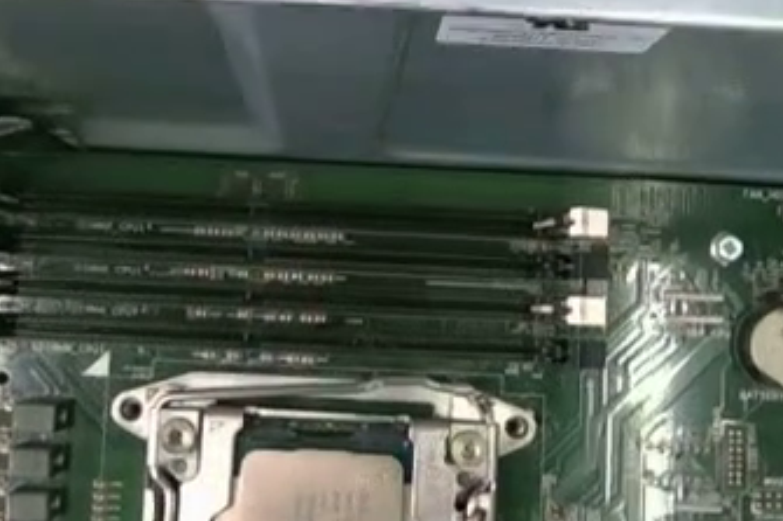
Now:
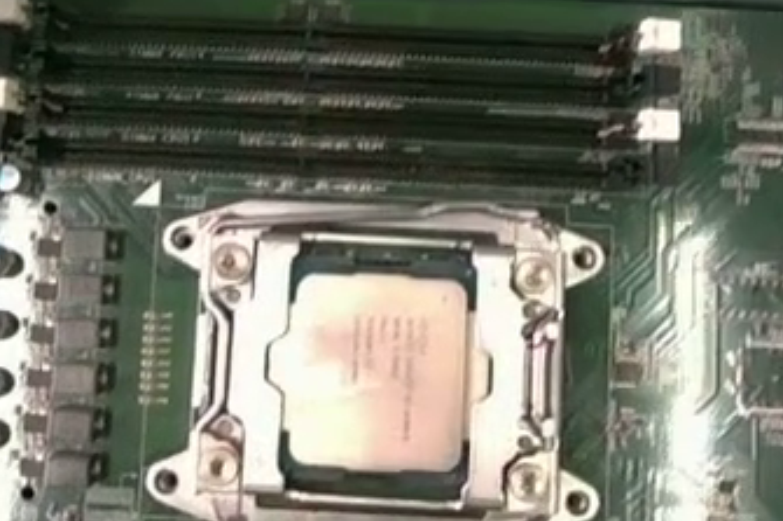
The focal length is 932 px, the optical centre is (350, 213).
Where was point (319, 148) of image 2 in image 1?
[263, 320]
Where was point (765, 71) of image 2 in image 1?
[691, 243]
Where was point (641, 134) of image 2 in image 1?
[570, 317]
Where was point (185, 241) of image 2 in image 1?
[133, 412]
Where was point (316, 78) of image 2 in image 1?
[260, 254]
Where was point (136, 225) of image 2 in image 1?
[85, 395]
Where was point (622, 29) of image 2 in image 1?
[555, 211]
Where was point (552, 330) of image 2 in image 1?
[485, 500]
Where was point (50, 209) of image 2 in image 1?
[1, 379]
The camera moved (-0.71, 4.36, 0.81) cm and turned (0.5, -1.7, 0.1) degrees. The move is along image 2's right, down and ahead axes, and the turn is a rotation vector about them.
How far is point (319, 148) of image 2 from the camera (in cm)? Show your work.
In image 1: (263, 320)
Lens distortion: small
Without the rotation = (263, 320) rotated by (-0.5, 1.7, -0.1) degrees = (291, 328)
Shift in y = 328 - 148 = 180 px
Pixels from centre = 328 - 213 = 115 px
Depth = (focal length * move down - pixels from centre * move ahead) / shift = (932 * 4.36 - 115 * 0.81) / 180 = (4063.52 - 93.15) / 180 = 3970.37 / 180 = 22.1 cm
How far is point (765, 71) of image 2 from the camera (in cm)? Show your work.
In image 1: (691, 243)
Lens distortion: small
Without the rotation = (691, 243) rotated by (-0.5, 1.7, -0.1) degrees = (723, 251)
Shift in y = 251 - 71 = 180 px
Pixels from centre = 251 - 213 = 38 px
Depth = (focal length * move down - pixels from centre * move ahead) / shift = (932 * 4.36 - 38 * 0.81) / 180 = (4063.52 - 30.78) / 180 = 4032.74 / 180 = 22.4 cm
